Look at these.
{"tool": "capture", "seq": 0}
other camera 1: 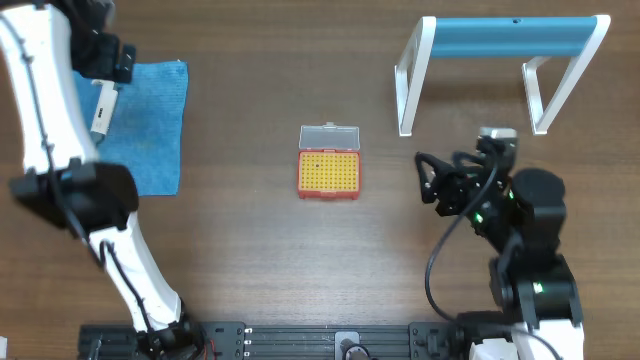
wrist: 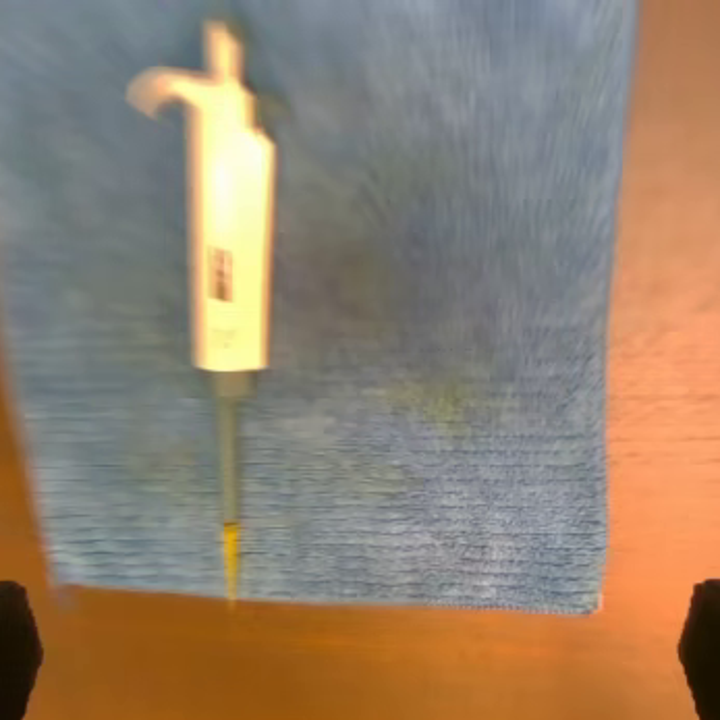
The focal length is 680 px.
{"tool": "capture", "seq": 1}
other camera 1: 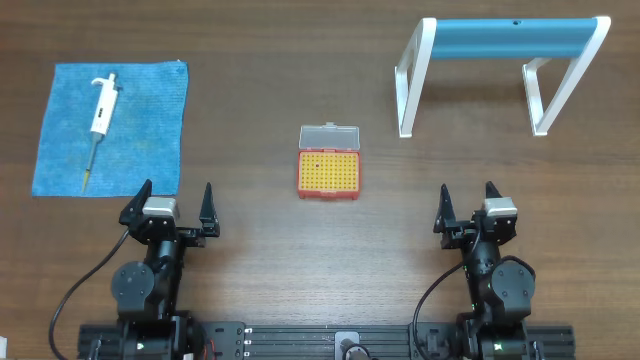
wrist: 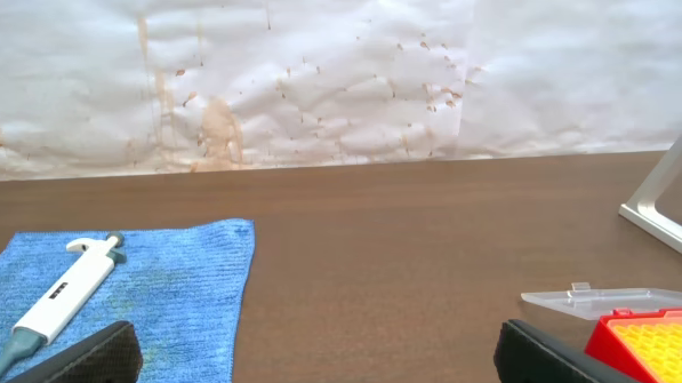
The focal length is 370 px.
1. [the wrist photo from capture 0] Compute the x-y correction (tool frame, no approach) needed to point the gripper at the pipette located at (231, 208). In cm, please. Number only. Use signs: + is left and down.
[+5.3, -1.8]
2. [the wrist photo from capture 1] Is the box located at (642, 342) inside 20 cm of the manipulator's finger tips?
no
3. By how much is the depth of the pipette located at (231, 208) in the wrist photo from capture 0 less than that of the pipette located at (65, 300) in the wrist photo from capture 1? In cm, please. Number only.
7.6
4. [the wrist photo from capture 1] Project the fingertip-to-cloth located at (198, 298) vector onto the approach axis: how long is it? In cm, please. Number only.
19.2
